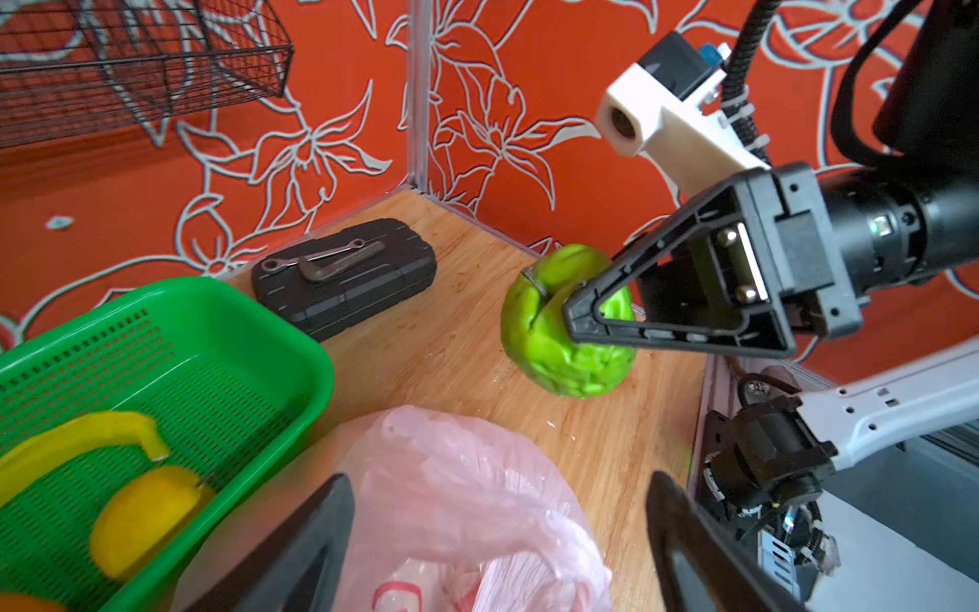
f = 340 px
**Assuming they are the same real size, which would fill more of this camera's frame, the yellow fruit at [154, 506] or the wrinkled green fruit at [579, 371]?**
the wrinkled green fruit

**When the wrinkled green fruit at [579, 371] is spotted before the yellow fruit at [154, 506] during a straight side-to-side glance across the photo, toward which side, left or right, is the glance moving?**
left

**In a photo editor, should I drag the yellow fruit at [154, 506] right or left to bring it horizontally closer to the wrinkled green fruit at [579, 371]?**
right

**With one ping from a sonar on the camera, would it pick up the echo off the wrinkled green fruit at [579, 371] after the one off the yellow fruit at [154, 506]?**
no

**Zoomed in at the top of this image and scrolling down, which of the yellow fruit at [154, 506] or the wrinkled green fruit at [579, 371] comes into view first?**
the wrinkled green fruit

